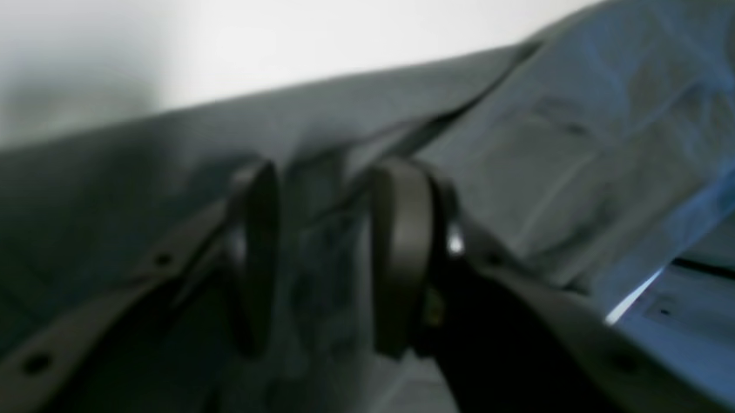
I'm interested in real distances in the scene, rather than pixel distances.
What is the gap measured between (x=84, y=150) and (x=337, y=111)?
0.074m

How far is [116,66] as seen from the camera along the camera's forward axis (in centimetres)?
12.5

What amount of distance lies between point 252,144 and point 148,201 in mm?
34

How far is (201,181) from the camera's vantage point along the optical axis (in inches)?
5.08

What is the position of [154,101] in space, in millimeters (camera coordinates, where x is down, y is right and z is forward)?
(-30, -61, 131)

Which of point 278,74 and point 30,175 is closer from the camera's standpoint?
point 30,175

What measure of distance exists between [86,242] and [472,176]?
5.31 inches

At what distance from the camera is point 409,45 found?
0.578 feet

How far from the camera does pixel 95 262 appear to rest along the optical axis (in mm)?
117

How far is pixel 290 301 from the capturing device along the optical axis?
0.499 feet

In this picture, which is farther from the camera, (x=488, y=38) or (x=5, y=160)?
(x=488, y=38)

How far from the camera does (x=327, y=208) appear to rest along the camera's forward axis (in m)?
0.153

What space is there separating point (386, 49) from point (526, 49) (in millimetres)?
69

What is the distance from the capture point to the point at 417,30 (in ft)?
0.583

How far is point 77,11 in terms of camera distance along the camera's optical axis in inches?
4.64

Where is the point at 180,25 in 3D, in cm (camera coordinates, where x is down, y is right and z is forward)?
(-5.2, -5.3, 13.2)

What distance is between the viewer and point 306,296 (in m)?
0.154

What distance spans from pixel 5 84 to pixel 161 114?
37 mm

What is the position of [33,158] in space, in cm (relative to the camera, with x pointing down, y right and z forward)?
(-1.2, -8.2, 11.1)

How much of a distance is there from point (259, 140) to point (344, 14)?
0.055 meters
